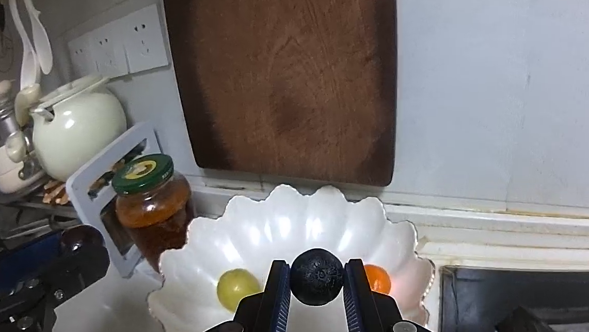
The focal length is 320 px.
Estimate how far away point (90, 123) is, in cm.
34.1
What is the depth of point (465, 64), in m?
0.285
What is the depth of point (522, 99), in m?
0.282
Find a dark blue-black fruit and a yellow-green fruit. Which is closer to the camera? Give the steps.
Dark blue-black fruit: pixel (316, 276), depth: about 11.6 cm
Yellow-green fruit: pixel (235, 283), depth: about 30.8 cm
Depths: 11.6 < 30.8
Closer: dark blue-black fruit
